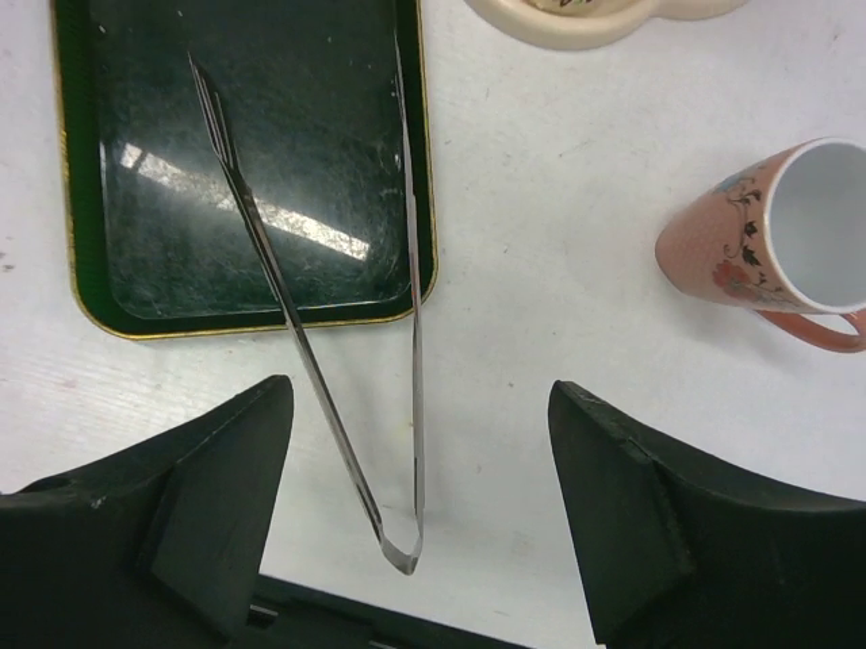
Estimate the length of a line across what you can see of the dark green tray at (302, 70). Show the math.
Physical size ≈ 18.2 cm
Edge pixels: (65, 171), (428, 146)
Size in the image = √((428 - 65)² + (171 - 146)²) = 364 px
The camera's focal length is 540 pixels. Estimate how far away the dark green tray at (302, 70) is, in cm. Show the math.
Depth = focal length × physical size / size in the image = 540 × 18.2 / 364 = 27.0 cm
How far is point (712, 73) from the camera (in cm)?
34.3
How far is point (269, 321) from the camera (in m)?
0.282
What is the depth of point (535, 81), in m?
0.322
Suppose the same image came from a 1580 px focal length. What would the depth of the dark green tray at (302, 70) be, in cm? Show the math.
Depth = focal length × physical size / size in the image = 1580 × 18.2 / 364 = 79.0 cm
